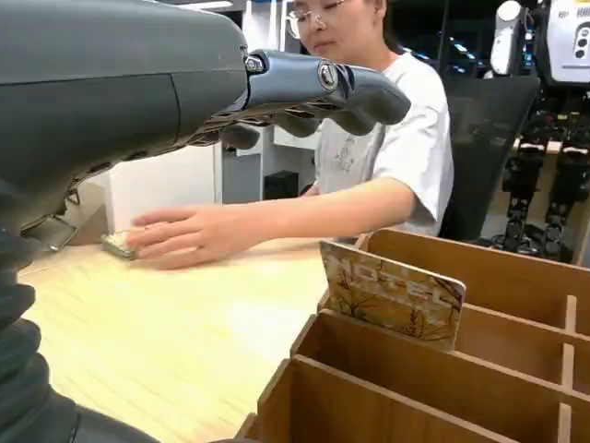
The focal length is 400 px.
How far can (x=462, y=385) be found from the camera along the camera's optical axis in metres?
0.15

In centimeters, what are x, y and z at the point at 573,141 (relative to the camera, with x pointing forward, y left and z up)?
(166.4, -120.6, 34.5)

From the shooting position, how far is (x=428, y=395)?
0.525 feet

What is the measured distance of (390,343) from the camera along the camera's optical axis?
165 mm

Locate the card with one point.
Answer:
[393, 292]

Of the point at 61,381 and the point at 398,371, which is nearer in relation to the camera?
the point at 398,371

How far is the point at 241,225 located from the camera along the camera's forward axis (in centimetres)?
47.5

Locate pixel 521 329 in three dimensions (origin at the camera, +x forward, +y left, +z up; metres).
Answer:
(0.158, -0.093, -0.044)

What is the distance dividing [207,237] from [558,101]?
5.949 ft

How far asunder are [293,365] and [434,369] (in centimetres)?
5.7

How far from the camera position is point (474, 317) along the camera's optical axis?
0.17 m

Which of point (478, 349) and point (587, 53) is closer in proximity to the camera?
point (478, 349)

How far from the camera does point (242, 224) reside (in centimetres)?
47.6

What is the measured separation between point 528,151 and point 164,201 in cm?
172.3

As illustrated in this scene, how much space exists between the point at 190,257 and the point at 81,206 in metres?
0.23

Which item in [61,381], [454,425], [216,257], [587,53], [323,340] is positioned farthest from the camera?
[587,53]

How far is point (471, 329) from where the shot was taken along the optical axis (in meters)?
0.17

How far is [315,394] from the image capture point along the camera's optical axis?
16.2 centimetres
